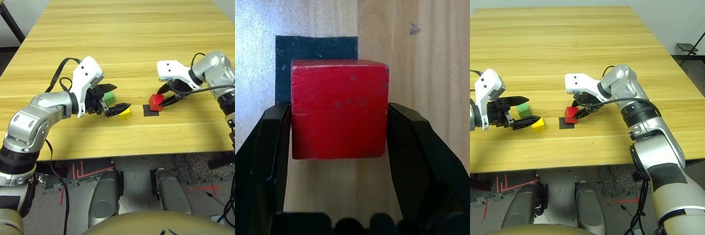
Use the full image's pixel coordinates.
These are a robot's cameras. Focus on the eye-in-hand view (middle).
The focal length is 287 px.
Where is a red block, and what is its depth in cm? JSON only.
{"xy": [340, 113], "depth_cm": 11.4}
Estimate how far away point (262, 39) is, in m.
0.169
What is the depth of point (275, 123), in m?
0.098
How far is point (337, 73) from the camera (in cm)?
11.1
